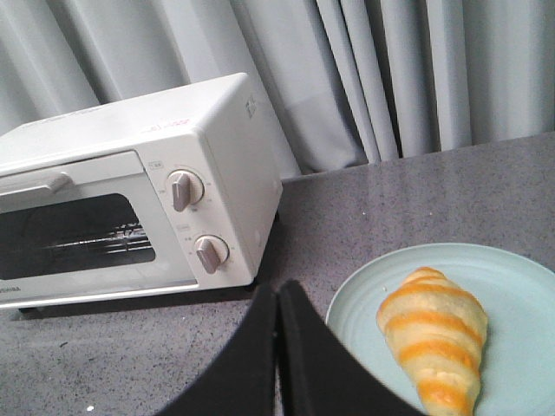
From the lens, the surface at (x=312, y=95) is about 67.5 cm away.
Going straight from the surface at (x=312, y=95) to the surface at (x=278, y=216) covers 20.7 cm.
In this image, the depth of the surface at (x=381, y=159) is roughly 68.7 cm.
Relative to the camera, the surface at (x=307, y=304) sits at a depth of 9.8 cm.
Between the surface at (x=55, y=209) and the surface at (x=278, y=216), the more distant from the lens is the surface at (x=278, y=216).
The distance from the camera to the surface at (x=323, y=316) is 41.8 cm.
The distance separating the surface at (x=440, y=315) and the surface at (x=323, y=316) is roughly 12.7 cm.
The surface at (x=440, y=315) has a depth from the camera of 32.2 cm.
